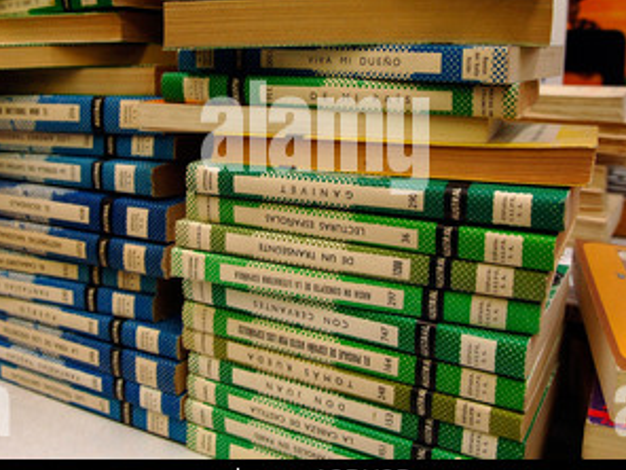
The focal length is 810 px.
Can you estimate how wide the green book spine seen at x=390, y=195 actually is? I need it in cm. Answer: 1.5cm
Check the length of the green book spine seen at x=390, y=195. I need it in cm. Answer: 16.8cm
I'd like to know the distance between the green book spine seen at x=390, y=195 and the book stack leaning seen at x=60, y=155. I need it in cm. Answer: 21.1cm
